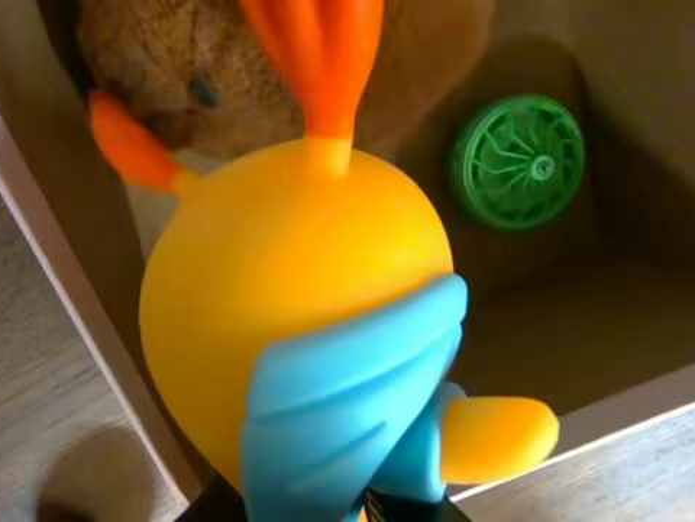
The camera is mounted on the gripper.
Say the depth of the green disc at column 517, row 161. [cm] Round it. 18
Which is at a greater distance from the camera, the spot at pixel column 23, row 419 or the spot at pixel column 31, row 154? spot at pixel column 23, row 419
Check: the duck toy at column 298, row 276 nearer than 4cm to camera? (yes/no) No
From this vantage point, how far off is the spot at pixel column 16, row 447? [cm] Round it. 21
Looking at this photo, would you say the spot at pixel column 330, row 350 is nearer to the camera than the spot at pixel column 548, row 164? (yes/no) Yes
how far apart the green disc at column 517, row 161 and the duck toy at column 298, row 276
[cm] Round it. 14
Which is at less depth: the spot at pixel column 374, row 413 or the spot at pixel column 610, row 237? spot at pixel column 374, row 413
